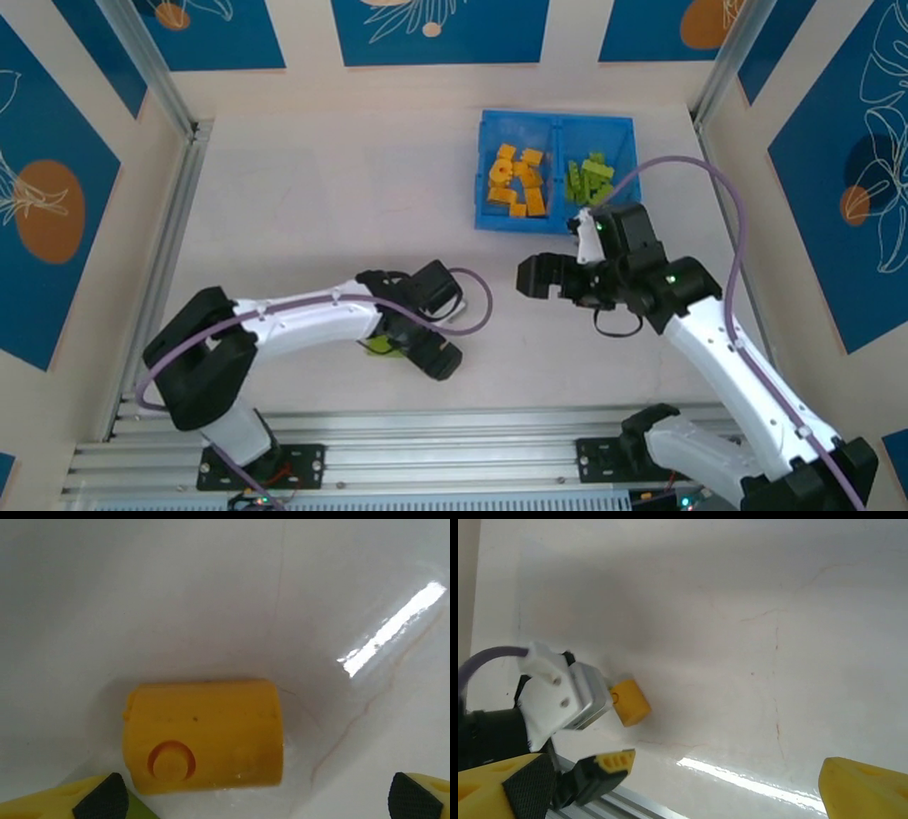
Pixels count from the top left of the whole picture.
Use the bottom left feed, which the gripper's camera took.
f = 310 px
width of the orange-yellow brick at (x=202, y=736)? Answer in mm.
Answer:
46
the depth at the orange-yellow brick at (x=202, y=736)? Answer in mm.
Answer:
87
